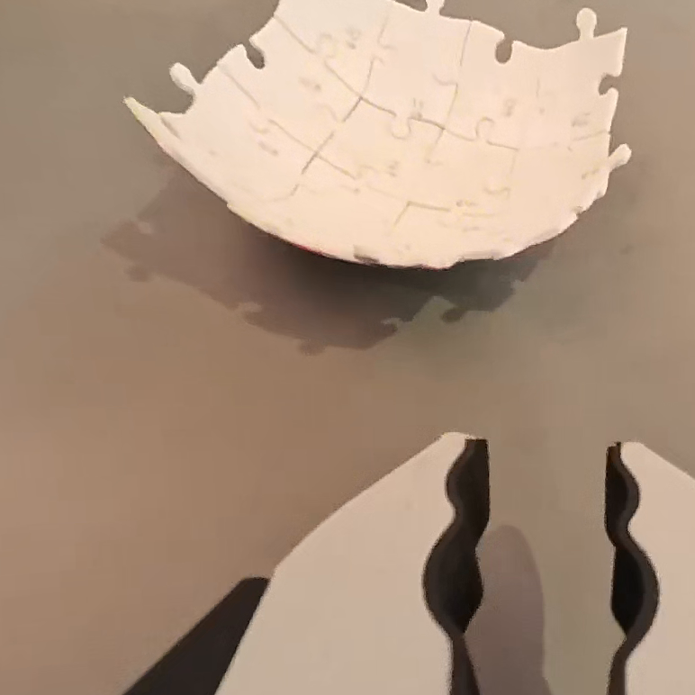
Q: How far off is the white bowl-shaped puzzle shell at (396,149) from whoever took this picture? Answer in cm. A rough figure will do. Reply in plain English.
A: Looking through the camera, the white bowl-shaped puzzle shell at (396,149) is about 22 cm away.
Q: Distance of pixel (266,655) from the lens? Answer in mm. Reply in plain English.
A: The camera is separated from pixel (266,655) by 81 mm.
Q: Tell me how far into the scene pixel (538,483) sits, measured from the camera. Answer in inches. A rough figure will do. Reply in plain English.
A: From the lens, pixel (538,483) is about 7 in away.
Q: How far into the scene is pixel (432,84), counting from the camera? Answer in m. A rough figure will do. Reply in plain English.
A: Pixel (432,84) appears at a camera distance of 0.23 m.
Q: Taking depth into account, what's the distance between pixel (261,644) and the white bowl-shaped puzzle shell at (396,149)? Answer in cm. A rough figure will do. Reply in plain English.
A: The white bowl-shaped puzzle shell at (396,149) lies at a distance from pixel (261,644) of about 16 cm.
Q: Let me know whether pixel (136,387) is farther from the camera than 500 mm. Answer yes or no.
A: No
